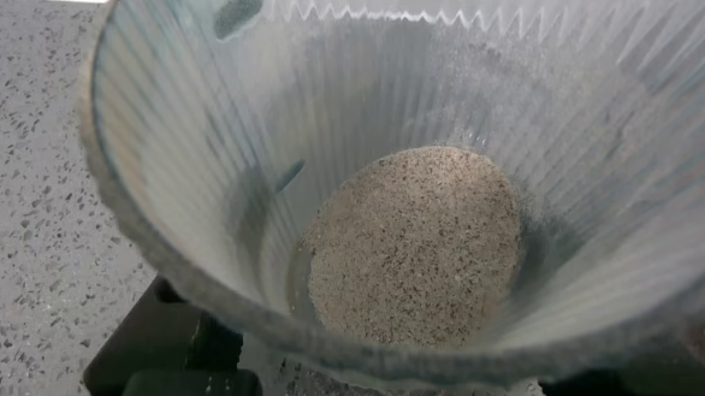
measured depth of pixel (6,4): 24.3 cm
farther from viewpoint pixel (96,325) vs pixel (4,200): pixel (4,200)
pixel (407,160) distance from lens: 17.2 cm
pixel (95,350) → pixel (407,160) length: 14.5 cm
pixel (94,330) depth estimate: 14.7 cm
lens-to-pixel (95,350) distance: 14.3 cm
